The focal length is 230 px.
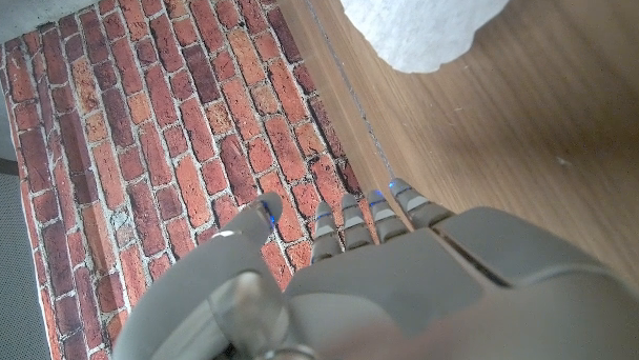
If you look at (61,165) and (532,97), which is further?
(61,165)

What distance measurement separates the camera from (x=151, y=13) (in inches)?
29.20

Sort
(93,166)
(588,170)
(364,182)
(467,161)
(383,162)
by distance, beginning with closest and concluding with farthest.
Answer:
1. (588,170)
2. (467,161)
3. (383,162)
4. (364,182)
5. (93,166)

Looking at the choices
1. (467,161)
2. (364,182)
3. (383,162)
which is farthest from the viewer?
(364,182)

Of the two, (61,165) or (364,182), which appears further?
(61,165)

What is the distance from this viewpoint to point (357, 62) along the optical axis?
307 mm

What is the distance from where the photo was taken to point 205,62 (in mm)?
700

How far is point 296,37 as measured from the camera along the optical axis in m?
0.63

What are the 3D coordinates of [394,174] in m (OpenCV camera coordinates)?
(0.106, -0.007, 0.335)

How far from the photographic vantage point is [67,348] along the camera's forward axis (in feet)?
1.84

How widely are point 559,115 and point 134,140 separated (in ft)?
2.80

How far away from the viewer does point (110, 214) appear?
62.4 cm

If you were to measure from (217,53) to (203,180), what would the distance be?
35.9cm

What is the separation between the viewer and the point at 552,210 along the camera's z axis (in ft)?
0.42

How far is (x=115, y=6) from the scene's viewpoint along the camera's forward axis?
754 millimetres

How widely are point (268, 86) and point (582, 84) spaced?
667 mm

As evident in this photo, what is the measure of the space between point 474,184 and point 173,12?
0.94m

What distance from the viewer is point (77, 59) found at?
0.72 meters

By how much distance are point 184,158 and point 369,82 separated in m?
0.56

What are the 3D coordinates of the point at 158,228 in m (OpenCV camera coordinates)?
(-0.430, 0.120, 0.608)

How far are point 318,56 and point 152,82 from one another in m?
0.54

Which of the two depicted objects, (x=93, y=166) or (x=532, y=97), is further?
(x=93, y=166)

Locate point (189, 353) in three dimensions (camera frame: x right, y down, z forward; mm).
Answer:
(-28, 34, 48)
